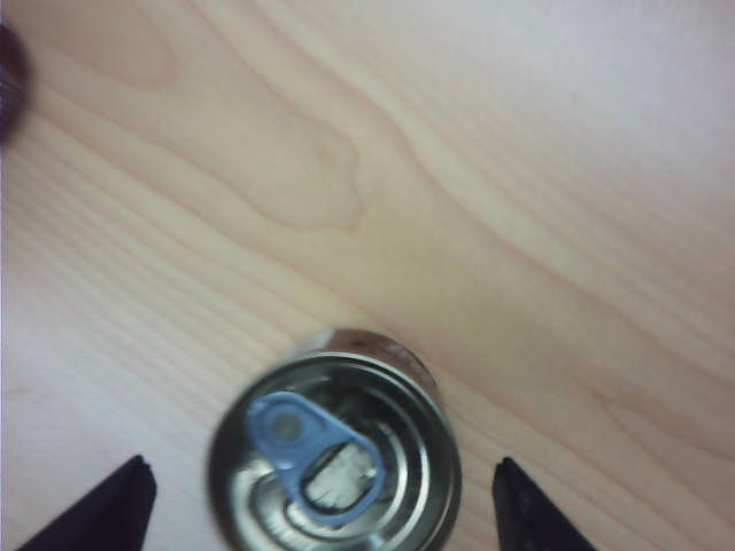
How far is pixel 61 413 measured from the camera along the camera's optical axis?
157 mm

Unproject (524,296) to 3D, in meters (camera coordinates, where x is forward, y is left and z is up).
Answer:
(0.149, -0.043, -0.007)

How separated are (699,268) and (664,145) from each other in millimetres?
36

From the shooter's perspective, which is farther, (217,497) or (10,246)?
(10,246)

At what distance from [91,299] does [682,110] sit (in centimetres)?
17.8

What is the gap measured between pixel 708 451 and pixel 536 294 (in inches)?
2.55

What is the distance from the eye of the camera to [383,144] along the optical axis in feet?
0.492

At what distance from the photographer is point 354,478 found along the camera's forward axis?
115 millimetres

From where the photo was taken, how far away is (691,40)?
0.145 m

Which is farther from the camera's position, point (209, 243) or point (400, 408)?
point (209, 243)

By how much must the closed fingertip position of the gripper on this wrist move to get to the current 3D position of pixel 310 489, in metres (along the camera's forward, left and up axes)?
(0.020, 0.005, -0.010)

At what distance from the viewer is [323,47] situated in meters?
0.151

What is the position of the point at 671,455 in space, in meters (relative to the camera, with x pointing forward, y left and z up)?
(0.147, -0.084, -0.051)

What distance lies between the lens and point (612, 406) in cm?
14.8

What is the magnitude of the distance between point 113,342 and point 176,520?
0.056 meters

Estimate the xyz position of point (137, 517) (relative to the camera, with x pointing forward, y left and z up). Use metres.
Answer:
(0.092, 0.041, -0.042)

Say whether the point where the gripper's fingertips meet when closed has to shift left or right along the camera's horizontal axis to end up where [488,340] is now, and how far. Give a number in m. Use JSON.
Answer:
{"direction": "right", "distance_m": 0.042}

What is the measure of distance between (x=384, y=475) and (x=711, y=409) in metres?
0.097

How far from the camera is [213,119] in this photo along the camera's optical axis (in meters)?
0.153

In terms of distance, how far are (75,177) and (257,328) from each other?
0.230ft

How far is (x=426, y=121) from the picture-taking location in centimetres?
14.9

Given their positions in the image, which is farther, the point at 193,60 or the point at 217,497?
the point at 193,60

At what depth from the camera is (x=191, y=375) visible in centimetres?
15.5

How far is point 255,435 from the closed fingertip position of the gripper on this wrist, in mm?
27

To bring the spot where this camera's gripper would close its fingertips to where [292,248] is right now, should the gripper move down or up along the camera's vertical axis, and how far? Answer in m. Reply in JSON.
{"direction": "up", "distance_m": 0.045}
